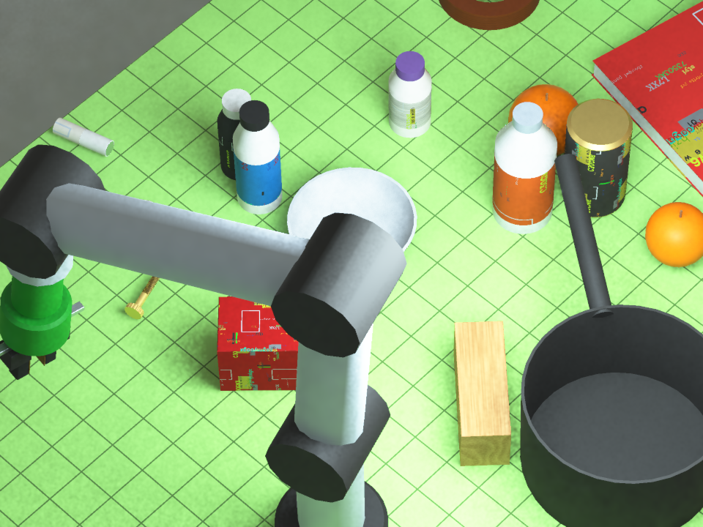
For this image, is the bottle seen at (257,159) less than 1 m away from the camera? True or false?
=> False
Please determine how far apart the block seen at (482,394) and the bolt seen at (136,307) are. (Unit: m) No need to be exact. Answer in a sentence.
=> That's roughly 0.4 m.
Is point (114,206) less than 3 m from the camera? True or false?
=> True
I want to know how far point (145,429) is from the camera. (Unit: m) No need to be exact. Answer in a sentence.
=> I'd estimate 2.9 m.
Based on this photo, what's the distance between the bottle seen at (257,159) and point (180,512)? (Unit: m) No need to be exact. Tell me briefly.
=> ~0.4 m
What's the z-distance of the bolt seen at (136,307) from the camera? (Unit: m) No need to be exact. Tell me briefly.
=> Around 3.0 m.
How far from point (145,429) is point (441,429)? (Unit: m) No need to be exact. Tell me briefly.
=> Looks like 0.3 m.
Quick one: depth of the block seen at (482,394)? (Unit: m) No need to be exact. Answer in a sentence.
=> It's roughly 2.9 m from the lens.
